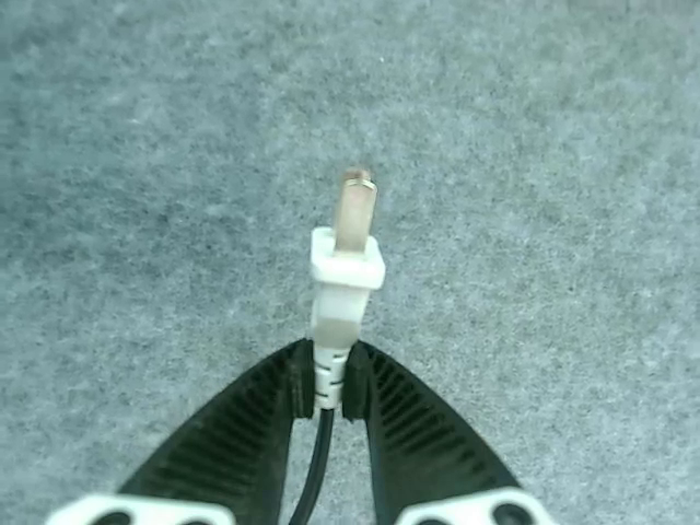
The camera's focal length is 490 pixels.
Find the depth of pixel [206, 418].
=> 9.5 cm.
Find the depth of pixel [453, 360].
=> 17.7 cm.
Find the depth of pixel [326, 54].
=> 16.1 cm.
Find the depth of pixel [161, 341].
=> 16.4 cm.
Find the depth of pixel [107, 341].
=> 16.2 cm.
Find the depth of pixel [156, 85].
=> 15.5 cm.
